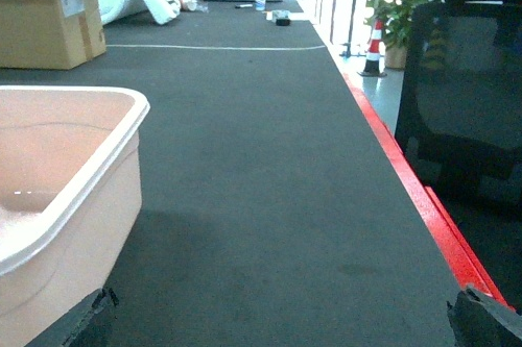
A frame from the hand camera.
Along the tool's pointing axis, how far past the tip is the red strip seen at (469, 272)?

10in

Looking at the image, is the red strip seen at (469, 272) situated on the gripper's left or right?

right

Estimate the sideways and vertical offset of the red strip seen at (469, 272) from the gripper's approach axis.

right 9in / down 8in

